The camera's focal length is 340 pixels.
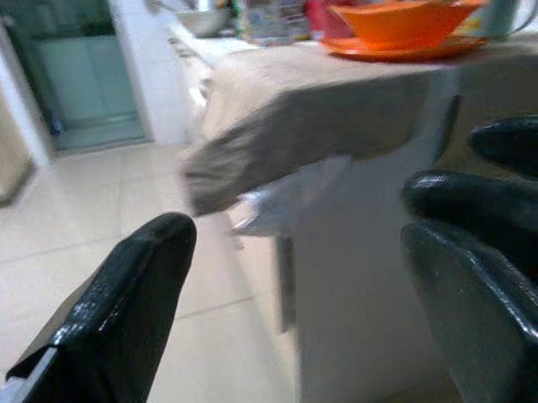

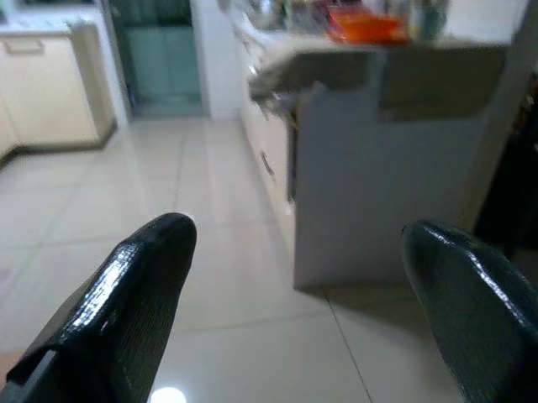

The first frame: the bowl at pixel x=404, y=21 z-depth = 0.376 m
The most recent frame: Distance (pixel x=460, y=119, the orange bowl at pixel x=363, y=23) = 0.356 m
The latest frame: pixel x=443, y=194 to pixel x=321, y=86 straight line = 0.515 m
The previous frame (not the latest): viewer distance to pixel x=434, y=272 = 0.086 m
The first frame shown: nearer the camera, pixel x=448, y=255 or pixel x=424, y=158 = pixel x=448, y=255
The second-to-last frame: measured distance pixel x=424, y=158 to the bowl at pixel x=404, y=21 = 0.163 m
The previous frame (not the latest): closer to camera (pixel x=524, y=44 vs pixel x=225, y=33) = pixel x=524, y=44
